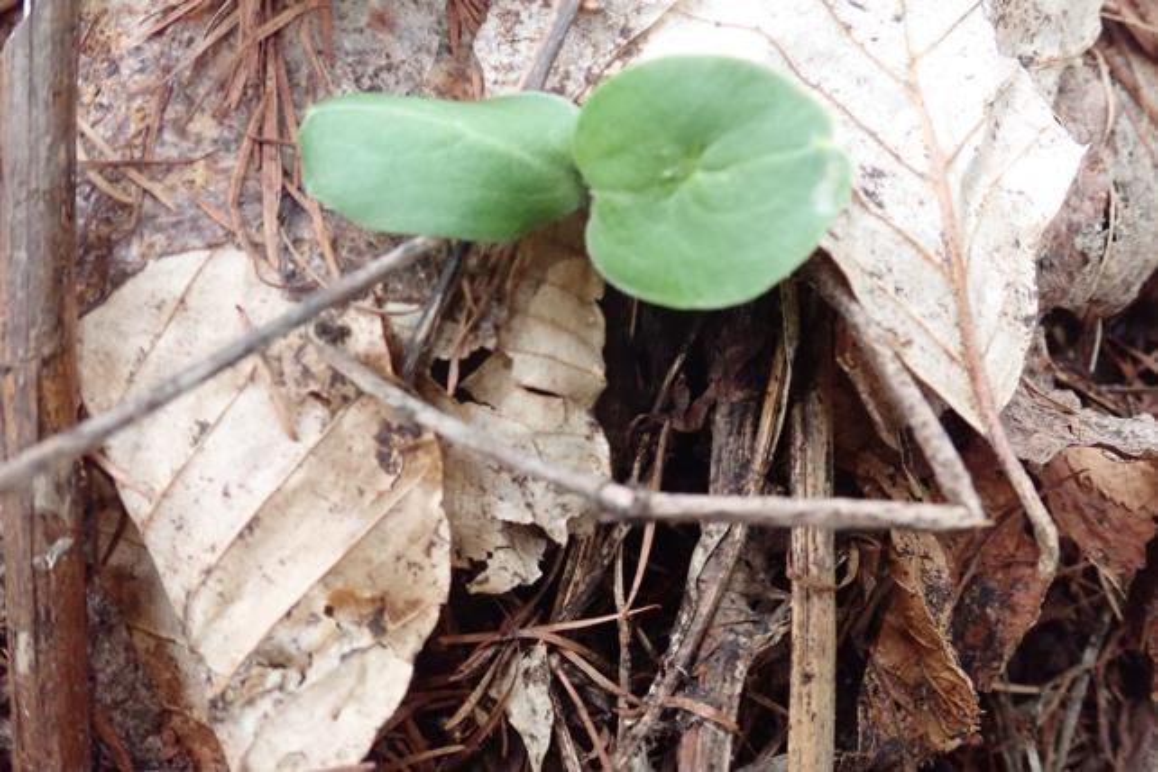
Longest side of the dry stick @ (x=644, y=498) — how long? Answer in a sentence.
It's about 0.069 metres long.
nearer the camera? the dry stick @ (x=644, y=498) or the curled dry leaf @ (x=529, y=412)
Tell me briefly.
The dry stick, I think.
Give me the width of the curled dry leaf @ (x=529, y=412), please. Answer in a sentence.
It measures about 0.020 metres.
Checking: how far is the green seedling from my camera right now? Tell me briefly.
About 0.188 metres from the camera.
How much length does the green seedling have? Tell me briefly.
0.058 metres, roughly.
